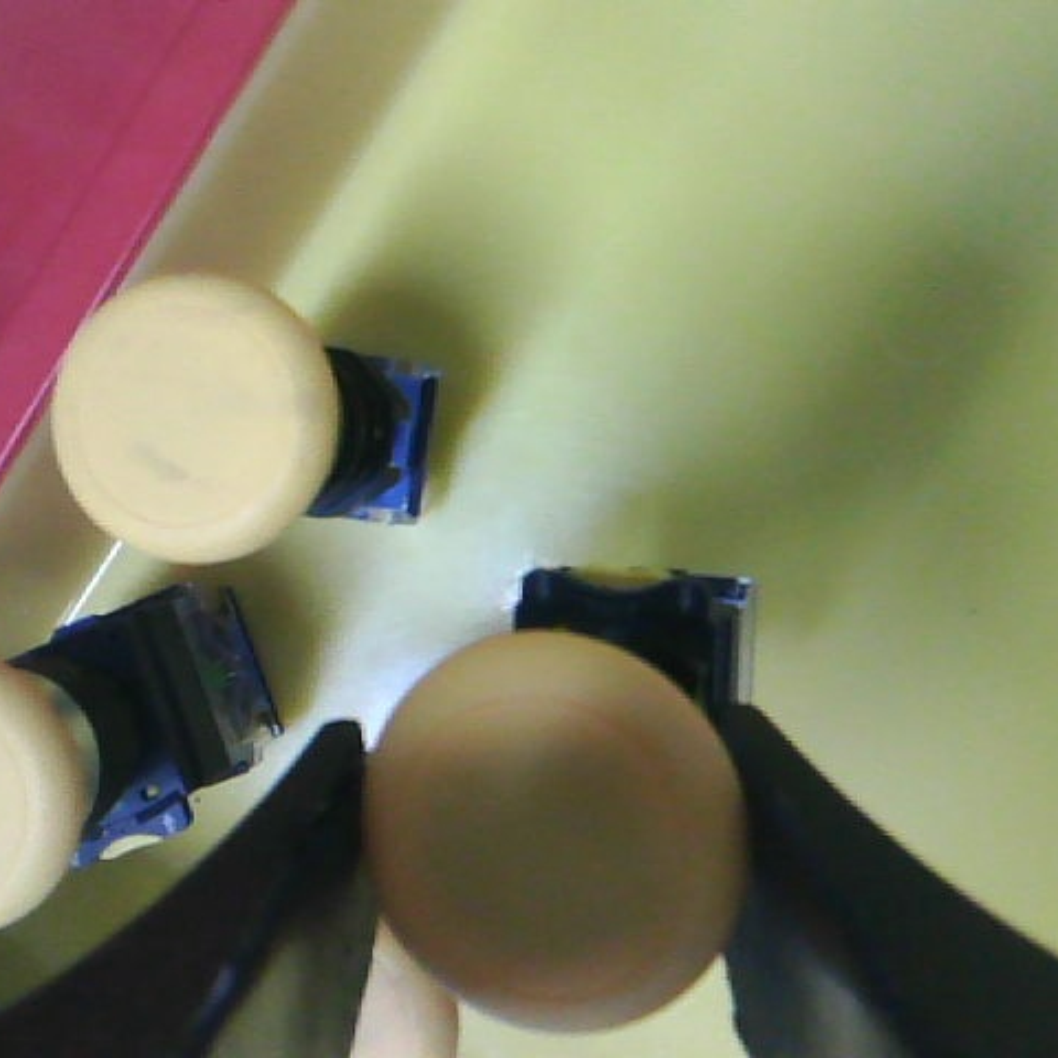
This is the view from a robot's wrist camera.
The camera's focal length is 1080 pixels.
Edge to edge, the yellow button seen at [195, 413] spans 4 cm.
